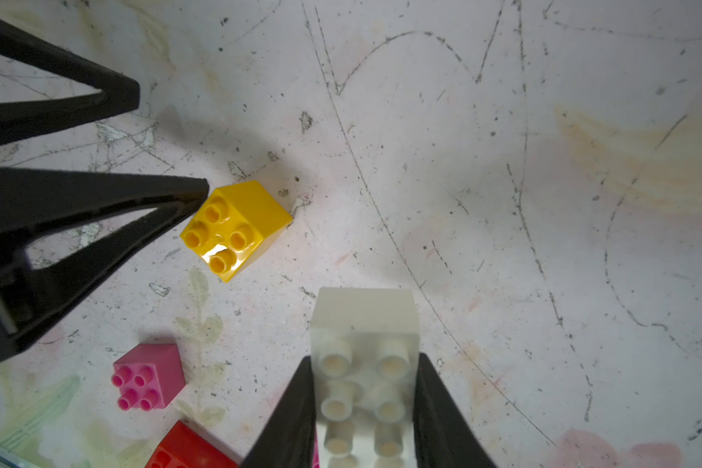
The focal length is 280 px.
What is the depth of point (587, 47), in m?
0.13
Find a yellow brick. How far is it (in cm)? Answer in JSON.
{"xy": [240, 220], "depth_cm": 13.1}
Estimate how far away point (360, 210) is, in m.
0.16
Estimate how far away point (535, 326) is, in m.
0.16
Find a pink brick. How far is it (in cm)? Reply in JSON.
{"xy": [148, 378], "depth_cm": 17.9}
